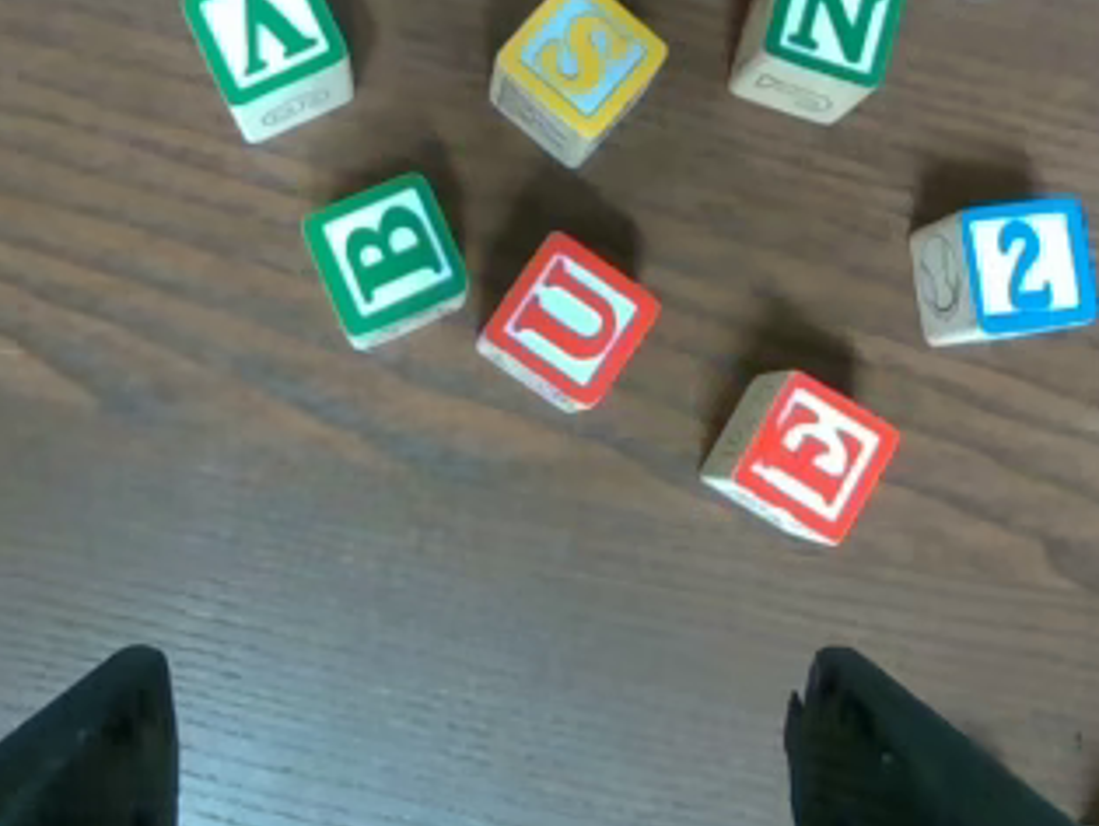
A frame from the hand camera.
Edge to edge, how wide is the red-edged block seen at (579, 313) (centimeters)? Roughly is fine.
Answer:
Probably around 3 cm.
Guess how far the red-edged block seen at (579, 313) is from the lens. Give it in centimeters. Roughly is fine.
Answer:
The depth is 26 cm.
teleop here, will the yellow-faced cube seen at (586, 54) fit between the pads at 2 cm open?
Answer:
No.
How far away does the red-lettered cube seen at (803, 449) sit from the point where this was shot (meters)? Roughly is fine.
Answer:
Looks like 0.25 m.
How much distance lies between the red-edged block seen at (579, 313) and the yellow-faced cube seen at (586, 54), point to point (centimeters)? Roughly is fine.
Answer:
Close to 6 cm.
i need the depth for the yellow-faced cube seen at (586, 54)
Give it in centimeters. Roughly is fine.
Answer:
I'd estimate 26 cm.
